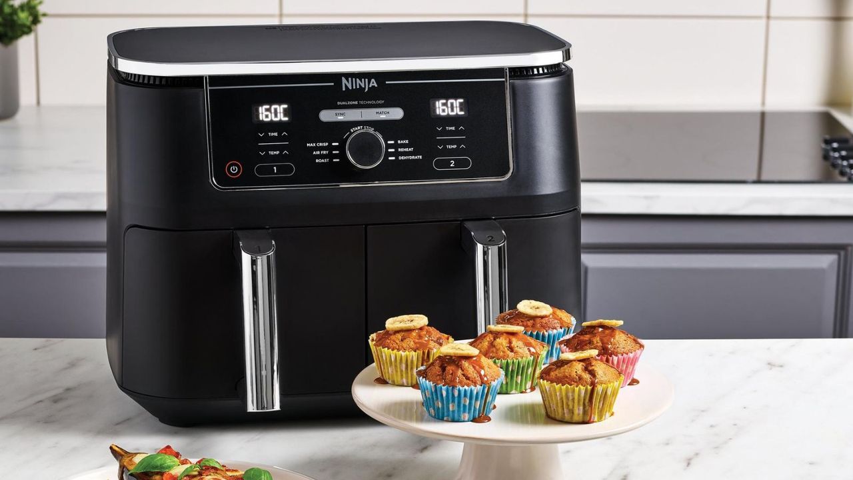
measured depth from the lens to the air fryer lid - 4.2 ft
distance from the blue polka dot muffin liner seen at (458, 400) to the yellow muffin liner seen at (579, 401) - 0.3 ft
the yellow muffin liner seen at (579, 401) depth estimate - 3.6 ft
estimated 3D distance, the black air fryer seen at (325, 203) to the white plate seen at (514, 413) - 0.8 ft
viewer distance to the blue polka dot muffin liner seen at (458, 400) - 3.6 ft
